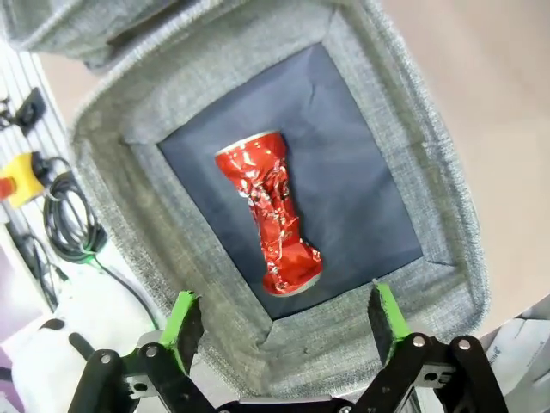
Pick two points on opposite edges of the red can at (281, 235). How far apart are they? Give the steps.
Actual size ≈ 12.0 cm
Endpoints: (244, 138), (303, 290)
Apparent size = √((303 − 244)² + (290 − 138)²) = 163 px
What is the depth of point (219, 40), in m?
0.207
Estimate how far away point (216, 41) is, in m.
0.208
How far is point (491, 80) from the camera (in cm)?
21.2
